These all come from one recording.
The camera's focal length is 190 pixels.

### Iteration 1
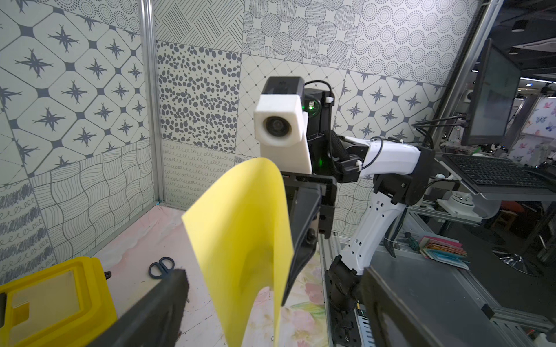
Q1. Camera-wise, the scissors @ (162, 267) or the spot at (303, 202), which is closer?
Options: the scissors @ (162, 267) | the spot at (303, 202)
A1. the spot at (303, 202)

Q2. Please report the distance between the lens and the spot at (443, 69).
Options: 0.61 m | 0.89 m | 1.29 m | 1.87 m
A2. 0.61 m


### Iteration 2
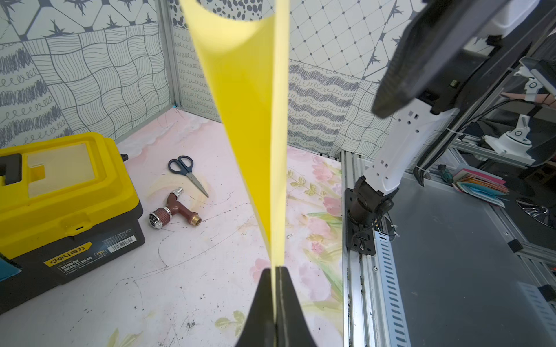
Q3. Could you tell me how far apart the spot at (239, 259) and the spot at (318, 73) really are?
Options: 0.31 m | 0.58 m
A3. 0.58 m

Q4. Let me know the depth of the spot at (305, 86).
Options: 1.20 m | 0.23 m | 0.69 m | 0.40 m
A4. 0.69 m

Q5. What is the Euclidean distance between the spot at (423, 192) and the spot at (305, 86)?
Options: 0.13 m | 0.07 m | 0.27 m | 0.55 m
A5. 0.55 m

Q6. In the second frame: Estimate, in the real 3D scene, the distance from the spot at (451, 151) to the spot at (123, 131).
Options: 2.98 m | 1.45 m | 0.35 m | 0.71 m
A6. 1.45 m

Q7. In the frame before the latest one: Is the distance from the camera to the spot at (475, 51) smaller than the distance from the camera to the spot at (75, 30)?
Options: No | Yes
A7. No

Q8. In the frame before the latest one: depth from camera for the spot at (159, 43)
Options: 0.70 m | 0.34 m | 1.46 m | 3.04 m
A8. 0.70 m

